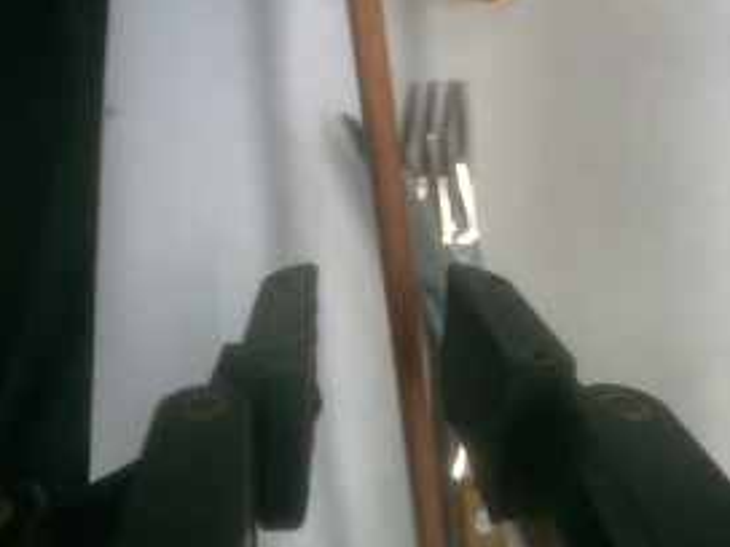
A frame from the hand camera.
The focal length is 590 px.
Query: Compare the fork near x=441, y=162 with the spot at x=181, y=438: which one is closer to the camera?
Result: spot at x=181, y=438
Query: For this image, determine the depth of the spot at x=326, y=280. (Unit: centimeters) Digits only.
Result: 15.9
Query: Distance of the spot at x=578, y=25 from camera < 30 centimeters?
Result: Yes.
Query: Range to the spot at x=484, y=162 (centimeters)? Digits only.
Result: 17.0
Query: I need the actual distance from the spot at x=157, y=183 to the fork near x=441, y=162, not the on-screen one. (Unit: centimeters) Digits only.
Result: 7.8
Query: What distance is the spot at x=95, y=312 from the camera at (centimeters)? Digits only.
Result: 14.4
